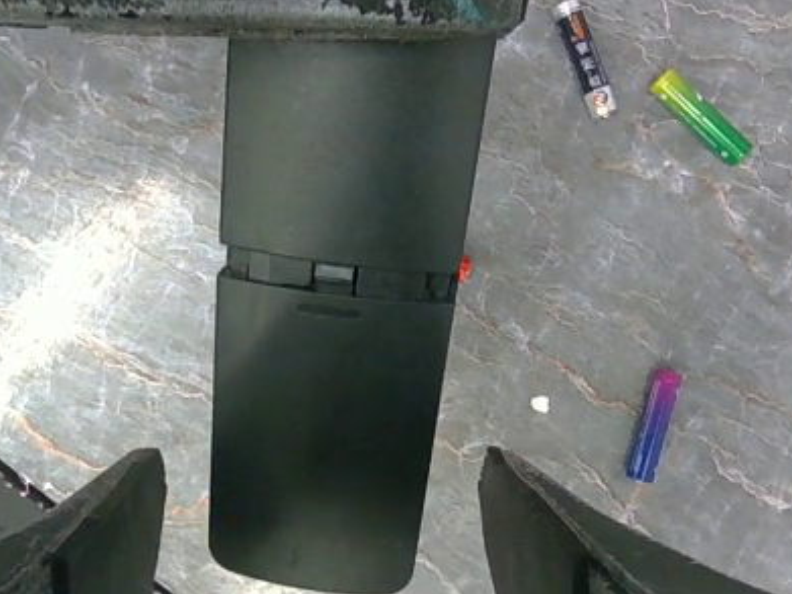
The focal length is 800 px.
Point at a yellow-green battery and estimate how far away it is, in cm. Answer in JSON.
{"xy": [673, 90], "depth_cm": 28.3}
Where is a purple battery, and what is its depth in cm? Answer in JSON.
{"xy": [665, 384], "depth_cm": 29.5}
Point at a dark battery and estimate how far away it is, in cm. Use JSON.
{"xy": [570, 19], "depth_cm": 28.0}
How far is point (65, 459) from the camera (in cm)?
30.8
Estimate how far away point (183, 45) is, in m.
0.290
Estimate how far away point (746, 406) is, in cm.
30.5
